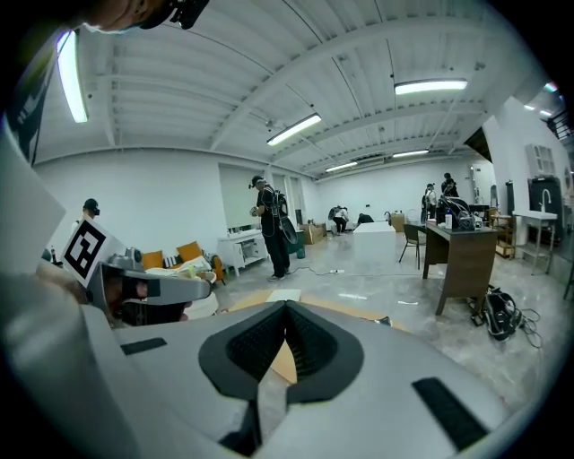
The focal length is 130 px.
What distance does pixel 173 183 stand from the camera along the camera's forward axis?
2.040 metres

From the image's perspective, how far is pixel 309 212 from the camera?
5196 mm

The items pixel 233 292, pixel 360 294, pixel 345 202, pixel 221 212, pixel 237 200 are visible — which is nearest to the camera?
pixel 360 294

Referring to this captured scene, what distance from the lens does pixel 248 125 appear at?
7.002 ft

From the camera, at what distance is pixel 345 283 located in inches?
67.81

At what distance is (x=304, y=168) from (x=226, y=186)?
3.156 m

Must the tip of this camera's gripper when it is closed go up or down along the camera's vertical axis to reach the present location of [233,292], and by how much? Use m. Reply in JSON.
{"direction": "down", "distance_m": 0.803}

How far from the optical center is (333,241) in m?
4.336

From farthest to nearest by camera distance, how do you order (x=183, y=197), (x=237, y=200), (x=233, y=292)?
(x=237, y=200) → (x=183, y=197) → (x=233, y=292)

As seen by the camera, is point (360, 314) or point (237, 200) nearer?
point (360, 314)

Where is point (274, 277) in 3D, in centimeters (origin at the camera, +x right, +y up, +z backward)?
(-20.8, -69.9, -222.3)

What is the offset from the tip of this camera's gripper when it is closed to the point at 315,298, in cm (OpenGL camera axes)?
(18.6, -35.2, -71.2)

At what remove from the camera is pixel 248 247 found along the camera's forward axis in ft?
10.170

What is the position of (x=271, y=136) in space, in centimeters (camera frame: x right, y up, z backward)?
(-36.6, 226.8, -269.4)

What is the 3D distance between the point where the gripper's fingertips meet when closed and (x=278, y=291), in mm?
801

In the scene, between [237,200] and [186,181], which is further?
[237,200]

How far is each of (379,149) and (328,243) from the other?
3408 millimetres

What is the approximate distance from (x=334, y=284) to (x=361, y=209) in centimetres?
401.5

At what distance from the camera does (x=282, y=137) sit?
7.476 ft

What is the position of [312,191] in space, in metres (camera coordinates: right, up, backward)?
(1.054, 1.860, -5.477)

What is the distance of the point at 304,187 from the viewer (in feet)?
16.711

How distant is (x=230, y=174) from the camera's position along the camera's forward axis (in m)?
3.072

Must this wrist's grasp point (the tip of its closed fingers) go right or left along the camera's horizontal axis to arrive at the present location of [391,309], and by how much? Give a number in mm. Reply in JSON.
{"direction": "right", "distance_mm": 1026}

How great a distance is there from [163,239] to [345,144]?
499.4 centimetres

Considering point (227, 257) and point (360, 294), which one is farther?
point (227, 257)

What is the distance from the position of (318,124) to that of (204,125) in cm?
227.9

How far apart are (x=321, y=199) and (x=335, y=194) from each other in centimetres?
64.4
